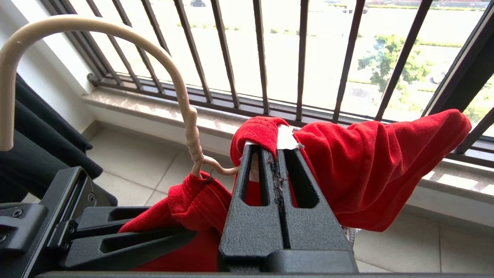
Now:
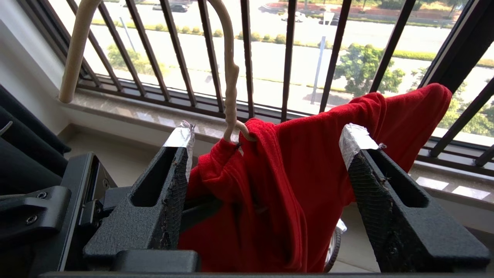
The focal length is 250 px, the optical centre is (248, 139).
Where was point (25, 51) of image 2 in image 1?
[52, 52]
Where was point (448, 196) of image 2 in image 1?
[476, 196]
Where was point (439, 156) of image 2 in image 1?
[466, 153]
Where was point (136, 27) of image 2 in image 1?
[151, 23]
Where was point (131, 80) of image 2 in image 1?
[149, 77]
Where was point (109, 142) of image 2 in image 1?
[130, 137]
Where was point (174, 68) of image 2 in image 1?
[190, 64]
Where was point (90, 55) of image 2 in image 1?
[110, 55]
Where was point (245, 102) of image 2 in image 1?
[260, 97]
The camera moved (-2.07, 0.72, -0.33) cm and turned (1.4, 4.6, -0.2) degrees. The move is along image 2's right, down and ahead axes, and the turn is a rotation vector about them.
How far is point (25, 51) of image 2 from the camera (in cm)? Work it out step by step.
In image 1: (52, 52)
Lens distortion: small
Without the rotation = (52, 52) rotated by (-1.4, -4.6, 0.2) degrees = (20, 52)
Shift in x = 20 - 25 = -5 px, too small to triangulate
Estimated depth ≈ 107.9 cm
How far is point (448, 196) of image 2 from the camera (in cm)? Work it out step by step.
In image 1: (476, 196)
Lens distortion: small
Without the rotation = (476, 196) rotated by (-1.4, -4.6, 0.2) degrees = (443, 199)
Shift in x = 443 - 448 = -5 px, too small to triangulate
Estimated depth ≈ 81.4 cm
